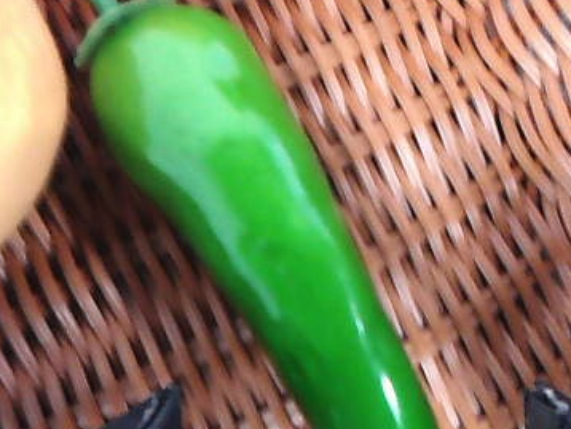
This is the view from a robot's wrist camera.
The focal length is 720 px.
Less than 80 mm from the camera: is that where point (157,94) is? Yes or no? No.
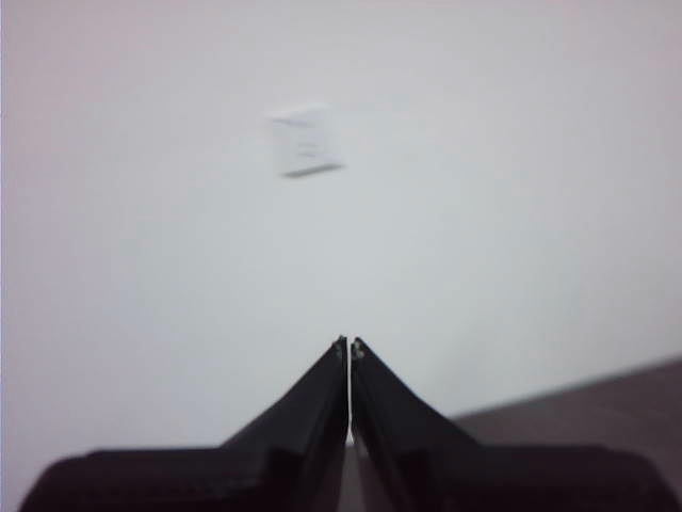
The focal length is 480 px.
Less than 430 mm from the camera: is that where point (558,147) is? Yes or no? No.
